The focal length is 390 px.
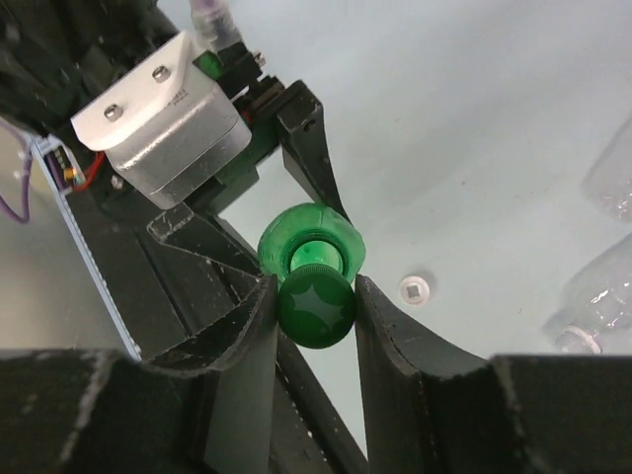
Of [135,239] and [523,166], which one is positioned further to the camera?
[135,239]

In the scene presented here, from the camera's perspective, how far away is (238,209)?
0.446m

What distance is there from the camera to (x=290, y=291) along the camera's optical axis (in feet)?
0.399

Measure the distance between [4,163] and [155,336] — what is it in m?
0.321

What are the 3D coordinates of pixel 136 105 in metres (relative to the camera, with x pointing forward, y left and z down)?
(0.124, 0.059, -0.043)

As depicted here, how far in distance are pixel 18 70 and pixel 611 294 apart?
50.5 cm

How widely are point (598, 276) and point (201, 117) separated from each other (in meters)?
0.413

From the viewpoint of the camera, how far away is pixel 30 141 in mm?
503

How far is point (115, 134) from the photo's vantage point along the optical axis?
12.0 cm

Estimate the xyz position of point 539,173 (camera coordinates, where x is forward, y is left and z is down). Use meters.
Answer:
(0.409, -0.234, -0.071)

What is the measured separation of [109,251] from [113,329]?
91 millimetres

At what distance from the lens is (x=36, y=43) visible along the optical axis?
0.202 meters

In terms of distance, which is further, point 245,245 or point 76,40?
point 245,245

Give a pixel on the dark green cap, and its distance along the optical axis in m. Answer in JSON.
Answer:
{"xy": [316, 311], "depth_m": 0.126}

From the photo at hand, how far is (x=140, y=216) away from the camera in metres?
0.456

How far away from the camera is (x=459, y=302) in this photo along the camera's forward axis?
0.392 metres

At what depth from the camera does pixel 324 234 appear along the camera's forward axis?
198 mm

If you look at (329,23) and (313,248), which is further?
(329,23)
